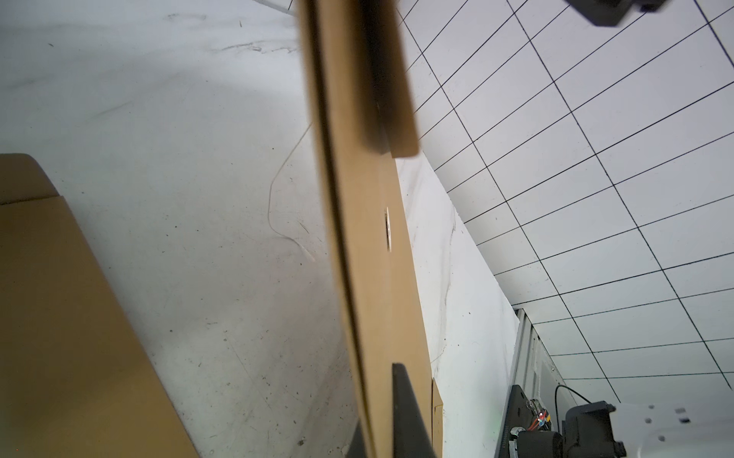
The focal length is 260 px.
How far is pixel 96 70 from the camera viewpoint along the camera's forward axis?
0.684ft

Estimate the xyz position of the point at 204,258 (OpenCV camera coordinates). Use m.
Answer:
(-0.142, 0.022, 0.208)

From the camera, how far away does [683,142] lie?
0.392 metres

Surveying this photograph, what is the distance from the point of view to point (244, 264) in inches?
8.95

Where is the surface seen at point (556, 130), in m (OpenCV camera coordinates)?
(0.325, -0.172, 0.474)

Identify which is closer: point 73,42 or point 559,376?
point 73,42

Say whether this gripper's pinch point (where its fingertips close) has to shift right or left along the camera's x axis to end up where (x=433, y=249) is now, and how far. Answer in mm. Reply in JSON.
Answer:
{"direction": "right", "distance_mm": 95}

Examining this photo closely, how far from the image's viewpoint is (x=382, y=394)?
2.48 inches

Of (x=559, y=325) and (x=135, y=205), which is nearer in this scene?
(x=135, y=205)

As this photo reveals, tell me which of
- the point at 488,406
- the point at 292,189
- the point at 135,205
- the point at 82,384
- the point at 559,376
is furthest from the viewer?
the point at 559,376

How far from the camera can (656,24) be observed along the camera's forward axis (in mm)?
371

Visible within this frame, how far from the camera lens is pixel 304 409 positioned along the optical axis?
0.214 meters

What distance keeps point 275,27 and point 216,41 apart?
125 millimetres

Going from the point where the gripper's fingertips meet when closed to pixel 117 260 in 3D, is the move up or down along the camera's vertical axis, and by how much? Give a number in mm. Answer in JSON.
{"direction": "up", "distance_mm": 31}

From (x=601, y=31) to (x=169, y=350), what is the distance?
2.156ft

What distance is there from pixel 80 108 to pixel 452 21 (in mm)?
569

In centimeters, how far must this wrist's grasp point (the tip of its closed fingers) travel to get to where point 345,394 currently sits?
17.9

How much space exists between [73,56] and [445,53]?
54.5 cm

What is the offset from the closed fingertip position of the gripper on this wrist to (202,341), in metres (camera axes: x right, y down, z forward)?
(-0.129, 0.025, 0.091)

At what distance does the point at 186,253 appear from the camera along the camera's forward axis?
0.201 m

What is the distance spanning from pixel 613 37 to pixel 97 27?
0.645 meters

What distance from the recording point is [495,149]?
1.766 ft

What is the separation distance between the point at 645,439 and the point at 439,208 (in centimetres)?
39.2

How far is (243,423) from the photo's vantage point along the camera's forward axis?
184 mm

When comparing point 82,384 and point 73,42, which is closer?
point 82,384

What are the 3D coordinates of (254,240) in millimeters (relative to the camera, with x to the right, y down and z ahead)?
(-118, 9, 243)

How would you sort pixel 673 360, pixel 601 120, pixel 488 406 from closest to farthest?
pixel 488 406
pixel 601 120
pixel 673 360
